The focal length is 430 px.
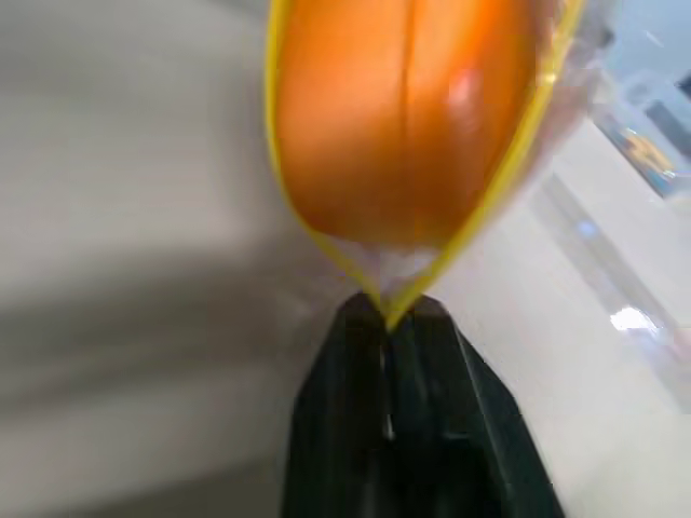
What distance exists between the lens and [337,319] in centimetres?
7.6

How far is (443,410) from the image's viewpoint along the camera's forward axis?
0.198ft

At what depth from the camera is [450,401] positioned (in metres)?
0.06

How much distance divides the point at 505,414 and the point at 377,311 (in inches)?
1.04

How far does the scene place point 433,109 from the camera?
90mm

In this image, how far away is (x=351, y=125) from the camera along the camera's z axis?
0.306ft

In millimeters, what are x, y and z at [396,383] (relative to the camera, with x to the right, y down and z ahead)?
(9, 19, 65)

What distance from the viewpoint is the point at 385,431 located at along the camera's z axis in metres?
0.06

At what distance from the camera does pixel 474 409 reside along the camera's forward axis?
6.2 centimetres

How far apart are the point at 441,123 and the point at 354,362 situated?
0.179 feet

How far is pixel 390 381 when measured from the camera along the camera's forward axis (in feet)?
0.21

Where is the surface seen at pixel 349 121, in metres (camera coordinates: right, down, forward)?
(0.002, -0.031, 0.093)

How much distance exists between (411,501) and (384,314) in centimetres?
3.0

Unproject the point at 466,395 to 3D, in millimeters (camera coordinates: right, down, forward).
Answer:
(19, 20, 63)

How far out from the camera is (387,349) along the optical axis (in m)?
0.07
